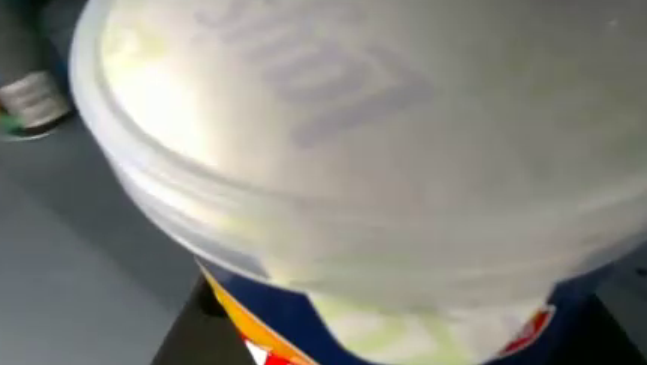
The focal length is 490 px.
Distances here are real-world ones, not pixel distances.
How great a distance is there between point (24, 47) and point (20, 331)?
16.1cm

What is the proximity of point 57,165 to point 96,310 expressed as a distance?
114mm

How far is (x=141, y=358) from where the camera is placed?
245 millimetres

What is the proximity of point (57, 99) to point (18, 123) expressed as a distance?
0.090 feet

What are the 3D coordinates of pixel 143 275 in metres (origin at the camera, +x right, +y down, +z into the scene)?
(-0.097, 0.051, 0.274)

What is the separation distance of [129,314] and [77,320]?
0.027 m

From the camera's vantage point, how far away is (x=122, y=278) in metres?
0.274

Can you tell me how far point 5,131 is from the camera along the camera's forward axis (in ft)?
1.069

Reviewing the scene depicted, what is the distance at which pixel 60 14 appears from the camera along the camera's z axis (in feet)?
1.424

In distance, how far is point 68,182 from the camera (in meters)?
0.318

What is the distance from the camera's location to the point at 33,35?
0.302 meters

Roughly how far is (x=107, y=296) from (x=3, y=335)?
51 millimetres

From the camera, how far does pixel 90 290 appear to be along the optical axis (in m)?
0.269

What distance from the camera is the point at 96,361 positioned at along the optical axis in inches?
9.63

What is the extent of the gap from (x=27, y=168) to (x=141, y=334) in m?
0.148

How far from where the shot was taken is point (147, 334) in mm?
253

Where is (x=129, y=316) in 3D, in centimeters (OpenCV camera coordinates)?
(-9.9, 6.9, 25.9)

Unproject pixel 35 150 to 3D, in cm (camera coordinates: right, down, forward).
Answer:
(-19.0, -2.1, 33.6)
